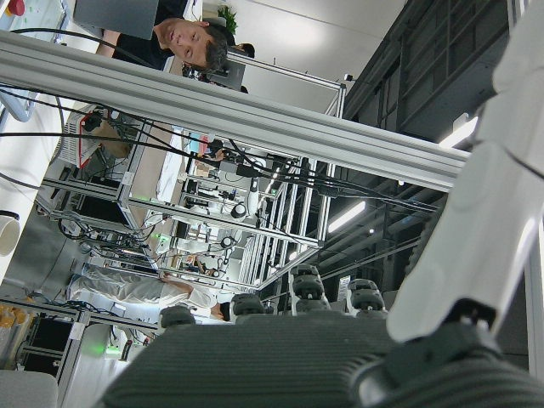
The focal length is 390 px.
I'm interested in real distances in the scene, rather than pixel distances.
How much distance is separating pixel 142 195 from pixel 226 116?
81.72 inches

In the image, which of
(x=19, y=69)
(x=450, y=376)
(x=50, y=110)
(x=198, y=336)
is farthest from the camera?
(x=50, y=110)

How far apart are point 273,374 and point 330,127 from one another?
0.501 m

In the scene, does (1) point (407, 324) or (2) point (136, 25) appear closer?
(1) point (407, 324)

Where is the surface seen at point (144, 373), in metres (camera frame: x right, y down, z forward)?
(-0.026, 0.033, 0.079)

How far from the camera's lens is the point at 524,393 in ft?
0.200

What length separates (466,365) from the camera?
64 millimetres

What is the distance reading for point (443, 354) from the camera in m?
0.068

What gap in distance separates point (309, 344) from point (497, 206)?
48 millimetres

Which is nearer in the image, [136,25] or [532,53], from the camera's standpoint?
[532,53]

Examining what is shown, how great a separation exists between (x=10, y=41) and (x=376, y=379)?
60.8 centimetres

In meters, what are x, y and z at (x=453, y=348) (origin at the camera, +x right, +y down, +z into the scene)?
(0.031, 0.024, 0.067)

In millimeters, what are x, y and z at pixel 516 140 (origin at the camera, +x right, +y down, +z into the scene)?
(44, -12, 72)

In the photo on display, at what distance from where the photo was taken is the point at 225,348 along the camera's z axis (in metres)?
0.086

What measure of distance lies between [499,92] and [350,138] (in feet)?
1.588

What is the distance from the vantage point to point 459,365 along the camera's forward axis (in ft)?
0.212

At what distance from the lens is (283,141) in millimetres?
545

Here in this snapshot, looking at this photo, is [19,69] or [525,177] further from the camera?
[19,69]

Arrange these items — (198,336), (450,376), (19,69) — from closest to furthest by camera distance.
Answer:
(450,376)
(198,336)
(19,69)

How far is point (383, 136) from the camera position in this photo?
0.568m

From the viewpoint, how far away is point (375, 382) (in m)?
0.075

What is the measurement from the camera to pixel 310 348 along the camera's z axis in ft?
0.288

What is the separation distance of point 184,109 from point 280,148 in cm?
14.1
